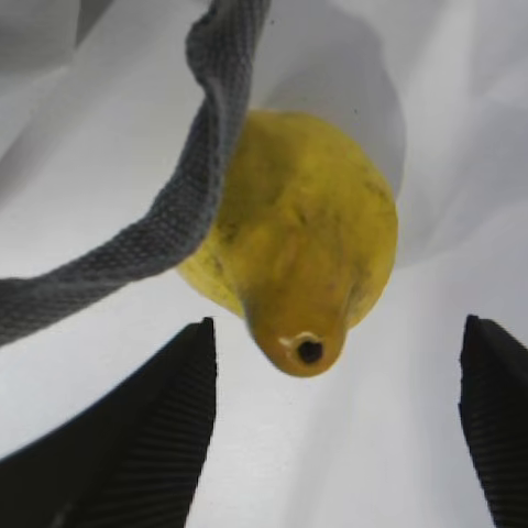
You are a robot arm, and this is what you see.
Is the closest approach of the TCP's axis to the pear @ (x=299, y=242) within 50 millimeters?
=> Yep
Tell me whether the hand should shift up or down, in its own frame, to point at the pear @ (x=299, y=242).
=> Up
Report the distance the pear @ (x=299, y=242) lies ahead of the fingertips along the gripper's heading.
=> 18 millimeters
